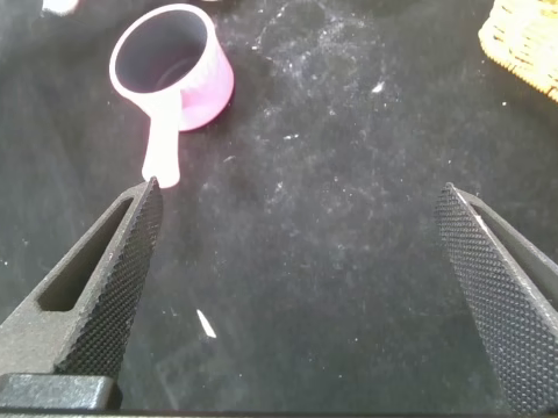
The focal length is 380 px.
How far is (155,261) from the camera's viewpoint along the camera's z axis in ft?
0.926

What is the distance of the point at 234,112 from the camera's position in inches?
12.28

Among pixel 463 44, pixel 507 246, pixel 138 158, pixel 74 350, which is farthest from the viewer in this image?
pixel 138 158

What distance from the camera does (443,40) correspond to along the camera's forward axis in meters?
0.283

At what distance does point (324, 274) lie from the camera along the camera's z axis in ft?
0.804

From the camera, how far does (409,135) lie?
26.3cm

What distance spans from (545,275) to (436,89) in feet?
0.703

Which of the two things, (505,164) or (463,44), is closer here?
(505,164)

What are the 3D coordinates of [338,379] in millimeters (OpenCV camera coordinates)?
(35, 100, 221)

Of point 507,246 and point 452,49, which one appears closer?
point 507,246

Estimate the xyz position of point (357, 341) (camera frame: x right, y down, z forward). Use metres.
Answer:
(0.047, 0.079, 0.225)

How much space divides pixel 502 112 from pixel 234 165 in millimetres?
190

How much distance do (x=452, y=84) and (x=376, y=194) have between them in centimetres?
9.8

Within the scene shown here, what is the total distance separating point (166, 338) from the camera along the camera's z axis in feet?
0.846

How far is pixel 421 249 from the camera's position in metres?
0.235

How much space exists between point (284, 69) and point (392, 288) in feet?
0.640

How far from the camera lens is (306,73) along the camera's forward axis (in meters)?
0.306
